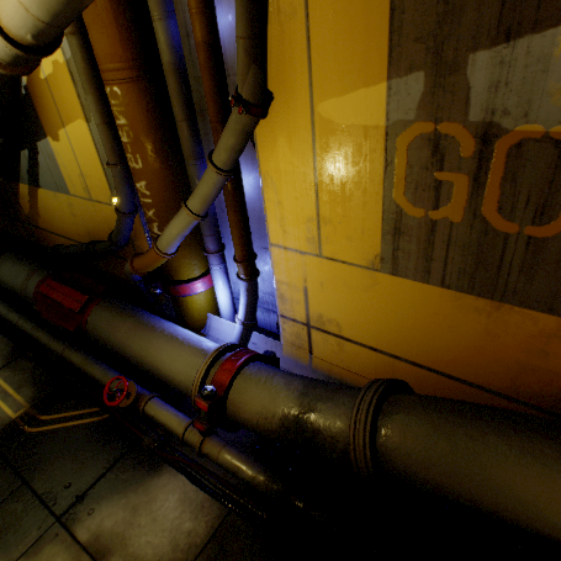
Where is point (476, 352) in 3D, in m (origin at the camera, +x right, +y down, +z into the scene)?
(1.80, 0.65, 3.77)

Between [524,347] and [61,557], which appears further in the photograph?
[61,557]

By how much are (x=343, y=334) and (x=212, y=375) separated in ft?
5.24

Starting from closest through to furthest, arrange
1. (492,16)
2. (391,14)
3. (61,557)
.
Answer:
1. (492,16)
2. (391,14)
3. (61,557)

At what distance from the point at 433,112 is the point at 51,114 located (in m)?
5.56

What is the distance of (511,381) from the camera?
3737mm

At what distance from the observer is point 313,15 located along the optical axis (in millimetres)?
2935

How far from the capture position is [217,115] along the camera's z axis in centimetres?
403

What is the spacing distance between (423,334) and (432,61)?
2456 mm

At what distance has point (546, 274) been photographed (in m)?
3.05

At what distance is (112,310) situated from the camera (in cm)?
580

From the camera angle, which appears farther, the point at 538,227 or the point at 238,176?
the point at 238,176

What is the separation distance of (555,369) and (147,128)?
4702 mm

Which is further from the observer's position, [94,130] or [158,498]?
[94,130]

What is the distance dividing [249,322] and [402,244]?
8.62 ft

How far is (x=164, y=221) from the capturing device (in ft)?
16.9

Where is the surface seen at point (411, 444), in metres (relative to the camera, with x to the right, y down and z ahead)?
(0.99, 1.24, 3.14)

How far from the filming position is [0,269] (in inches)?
292

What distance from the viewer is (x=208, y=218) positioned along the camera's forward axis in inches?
199

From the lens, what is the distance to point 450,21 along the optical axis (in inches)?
98.9

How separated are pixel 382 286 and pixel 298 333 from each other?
4.99 feet

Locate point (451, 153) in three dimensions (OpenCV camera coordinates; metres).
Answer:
(1.26, -0.95, 2.95)

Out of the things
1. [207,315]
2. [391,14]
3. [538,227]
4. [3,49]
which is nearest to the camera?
[391,14]
